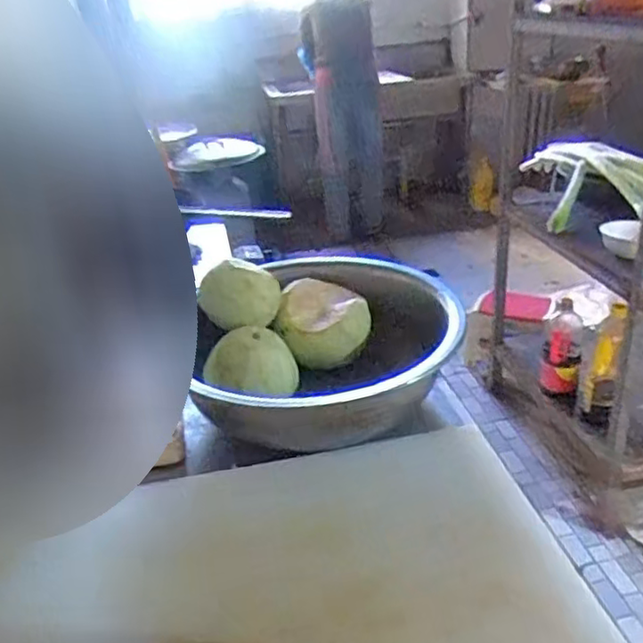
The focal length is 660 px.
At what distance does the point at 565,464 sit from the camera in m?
1.82

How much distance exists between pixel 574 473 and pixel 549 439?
13.7 centimetres

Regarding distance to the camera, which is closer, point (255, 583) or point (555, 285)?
point (255, 583)

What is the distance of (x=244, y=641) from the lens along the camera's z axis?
543 mm

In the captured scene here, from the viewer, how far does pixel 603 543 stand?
1.57m

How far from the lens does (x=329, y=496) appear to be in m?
0.70

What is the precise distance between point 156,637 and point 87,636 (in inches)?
2.22

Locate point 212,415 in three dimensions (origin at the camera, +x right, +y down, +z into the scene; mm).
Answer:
(-132, 114, 800)

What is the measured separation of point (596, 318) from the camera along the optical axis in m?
2.64

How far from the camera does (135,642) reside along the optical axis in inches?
21.08

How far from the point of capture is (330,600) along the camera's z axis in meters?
0.58

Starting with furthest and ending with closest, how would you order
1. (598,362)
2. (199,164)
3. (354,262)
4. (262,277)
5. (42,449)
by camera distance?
(199,164) > (598,362) > (354,262) > (262,277) > (42,449)

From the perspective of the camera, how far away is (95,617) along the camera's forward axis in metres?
0.56

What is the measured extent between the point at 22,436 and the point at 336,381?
40.0 cm

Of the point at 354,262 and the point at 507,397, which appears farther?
the point at 507,397

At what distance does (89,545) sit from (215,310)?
0.34 meters

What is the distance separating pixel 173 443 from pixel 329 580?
10.73 inches

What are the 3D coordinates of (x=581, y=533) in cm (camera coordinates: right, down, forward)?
(63.5, 51.9, 161.4)

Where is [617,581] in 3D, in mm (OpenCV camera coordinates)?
(664, 582, 1479)

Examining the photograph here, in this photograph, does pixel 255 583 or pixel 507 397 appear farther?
pixel 507 397

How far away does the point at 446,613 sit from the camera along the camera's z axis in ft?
1.84

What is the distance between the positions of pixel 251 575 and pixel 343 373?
36.3cm

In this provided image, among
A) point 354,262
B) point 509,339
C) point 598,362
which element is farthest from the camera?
point 509,339
